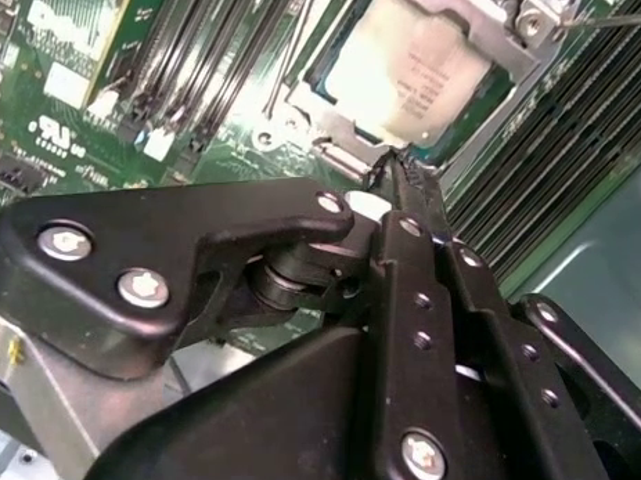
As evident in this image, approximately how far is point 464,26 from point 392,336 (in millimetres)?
122

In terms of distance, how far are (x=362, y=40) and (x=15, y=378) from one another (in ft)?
0.442

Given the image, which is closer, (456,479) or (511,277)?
(456,479)

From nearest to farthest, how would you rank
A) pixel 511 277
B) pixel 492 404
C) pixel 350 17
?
pixel 492 404
pixel 350 17
pixel 511 277

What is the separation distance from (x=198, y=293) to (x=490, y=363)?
0.171ft

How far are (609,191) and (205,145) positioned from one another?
5.82 inches

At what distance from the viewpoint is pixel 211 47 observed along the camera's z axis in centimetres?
18.0

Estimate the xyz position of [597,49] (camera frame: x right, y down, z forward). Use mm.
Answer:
(90, -62, 170)

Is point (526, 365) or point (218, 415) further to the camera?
point (526, 365)

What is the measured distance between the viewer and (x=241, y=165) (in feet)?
0.670

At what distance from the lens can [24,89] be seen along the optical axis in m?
0.196

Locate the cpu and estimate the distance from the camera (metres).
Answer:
(413, 72), 0.173 metres

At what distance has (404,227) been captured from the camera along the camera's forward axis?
0.413ft

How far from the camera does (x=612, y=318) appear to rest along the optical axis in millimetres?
172

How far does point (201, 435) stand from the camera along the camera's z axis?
62 mm

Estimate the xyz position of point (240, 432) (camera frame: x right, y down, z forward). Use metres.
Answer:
(-0.009, 0.022, 0.065)

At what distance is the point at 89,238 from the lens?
0.251 feet

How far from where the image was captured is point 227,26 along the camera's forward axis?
6.93 inches
